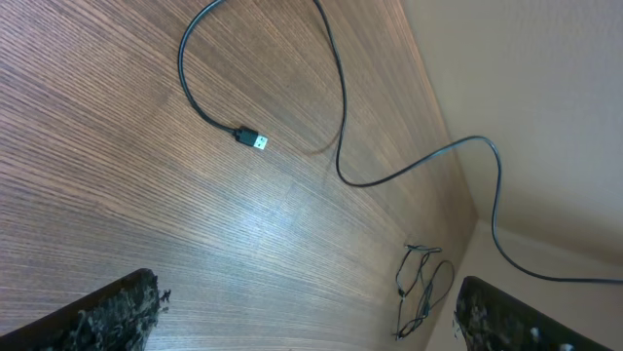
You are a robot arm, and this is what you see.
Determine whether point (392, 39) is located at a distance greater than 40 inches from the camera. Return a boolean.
false
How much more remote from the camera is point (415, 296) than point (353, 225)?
12.4 inches
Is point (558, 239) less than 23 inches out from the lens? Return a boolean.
false
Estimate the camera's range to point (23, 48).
6.7 inches
